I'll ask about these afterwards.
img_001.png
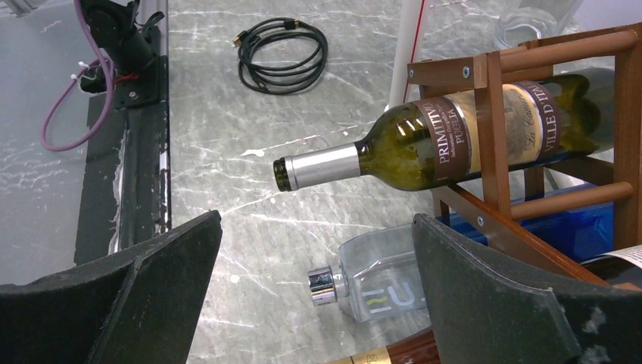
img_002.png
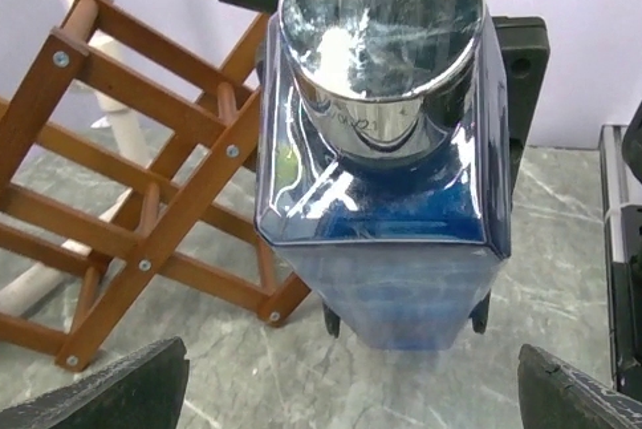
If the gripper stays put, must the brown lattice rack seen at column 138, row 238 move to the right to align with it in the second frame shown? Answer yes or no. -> Yes.
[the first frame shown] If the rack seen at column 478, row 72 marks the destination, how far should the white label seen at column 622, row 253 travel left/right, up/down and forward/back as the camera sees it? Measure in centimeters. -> left by 10, up by 12, back by 1
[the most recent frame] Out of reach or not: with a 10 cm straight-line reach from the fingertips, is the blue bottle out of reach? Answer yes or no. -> No.
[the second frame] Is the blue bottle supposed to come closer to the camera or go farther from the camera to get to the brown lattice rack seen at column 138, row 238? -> farther
